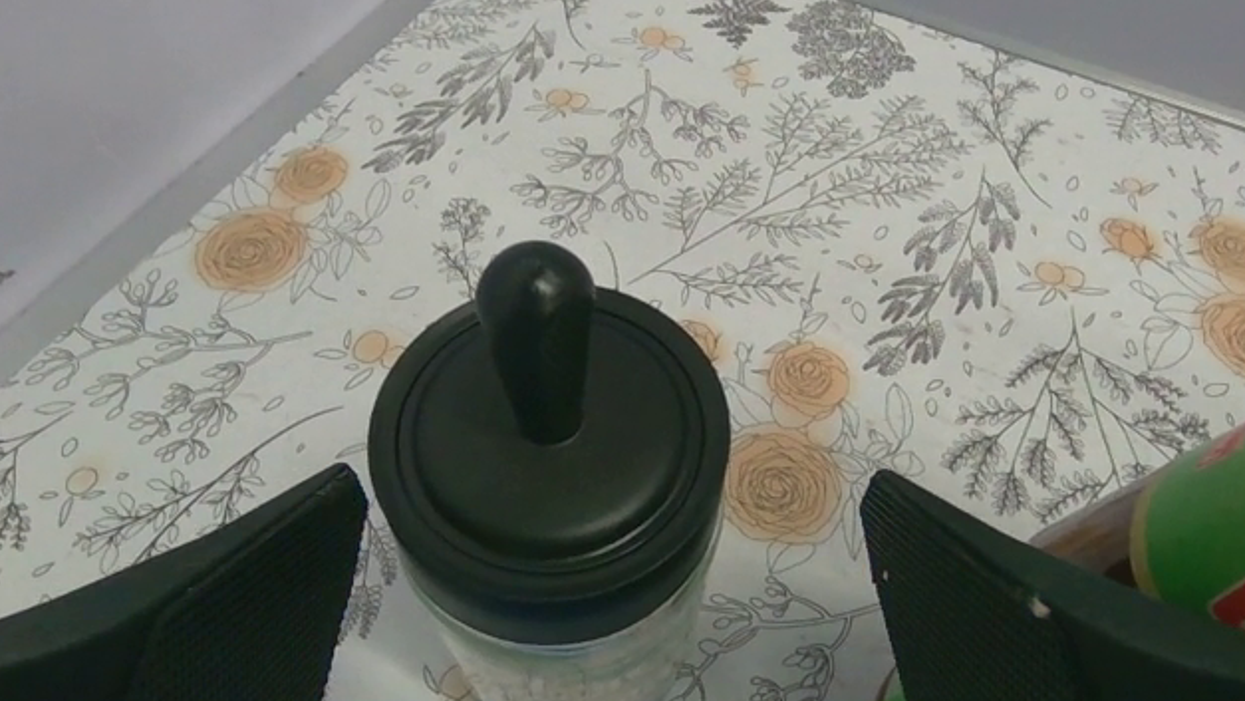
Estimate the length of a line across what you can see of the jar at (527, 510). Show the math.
Physical size ≈ 6.0 cm
Edges: (410, 579), (722, 397)
Size in the image = √((722 − 410)² + (579 − 397)²) = 361 px
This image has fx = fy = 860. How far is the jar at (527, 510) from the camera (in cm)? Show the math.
Depth = focal length × physical size / size in the image = 860 × 6.0 / 361 = 14.3 cm
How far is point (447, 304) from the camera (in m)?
0.295
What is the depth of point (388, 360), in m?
0.283
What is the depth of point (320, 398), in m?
0.274
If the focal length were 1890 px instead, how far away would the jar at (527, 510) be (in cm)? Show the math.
Depth = focal length × physical size / size in the image = 1890 × 6.0 / 361 = 31.4 cm
